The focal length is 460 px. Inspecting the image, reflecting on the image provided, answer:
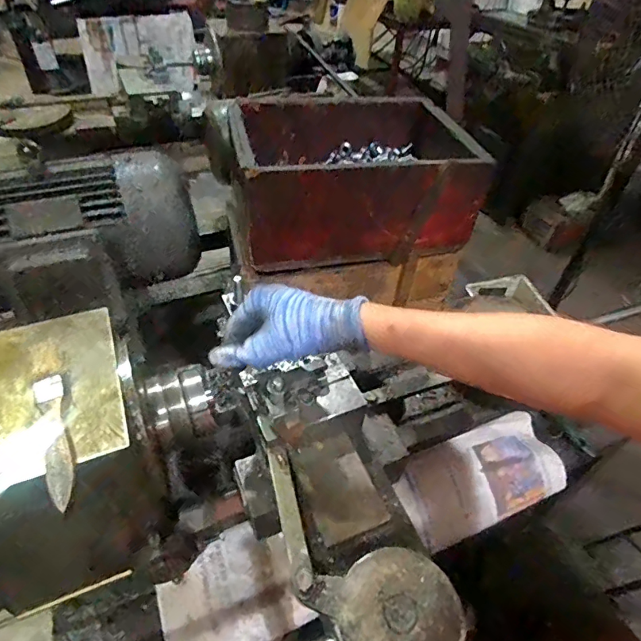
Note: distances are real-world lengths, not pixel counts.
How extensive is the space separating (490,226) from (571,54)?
0.814m

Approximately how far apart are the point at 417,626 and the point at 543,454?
1.231ft

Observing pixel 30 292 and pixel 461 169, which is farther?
pixel 461 169

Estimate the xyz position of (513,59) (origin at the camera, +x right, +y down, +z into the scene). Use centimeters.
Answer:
(88.6, -119.6, 209.6)

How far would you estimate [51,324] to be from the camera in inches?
15.96

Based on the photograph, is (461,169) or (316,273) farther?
(316,273)

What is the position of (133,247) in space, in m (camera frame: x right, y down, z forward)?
(-0.261, -0.102, 0.643)

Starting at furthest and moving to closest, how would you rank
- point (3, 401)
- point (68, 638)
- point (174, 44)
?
point (174, 44)
point (68, 638)
point (3, 401)

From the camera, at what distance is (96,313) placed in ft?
1.372

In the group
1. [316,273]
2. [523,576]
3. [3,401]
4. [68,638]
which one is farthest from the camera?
[316,273]

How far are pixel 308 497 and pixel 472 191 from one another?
1.548 ft

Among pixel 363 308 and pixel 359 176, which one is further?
pixel 359 176

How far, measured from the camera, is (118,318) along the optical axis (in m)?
0.614

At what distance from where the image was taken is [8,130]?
105.1 cm

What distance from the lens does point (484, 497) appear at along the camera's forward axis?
611mm

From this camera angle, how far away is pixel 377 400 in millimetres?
539

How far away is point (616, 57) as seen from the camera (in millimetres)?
1509

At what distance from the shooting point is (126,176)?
2.044 ft

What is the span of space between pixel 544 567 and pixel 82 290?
67.2cm

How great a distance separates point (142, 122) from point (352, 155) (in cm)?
62.6

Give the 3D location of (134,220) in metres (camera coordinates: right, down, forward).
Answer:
(-0.255, -0.137, 0.631)

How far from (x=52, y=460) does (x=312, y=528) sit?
0.235 m

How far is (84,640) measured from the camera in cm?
50.1
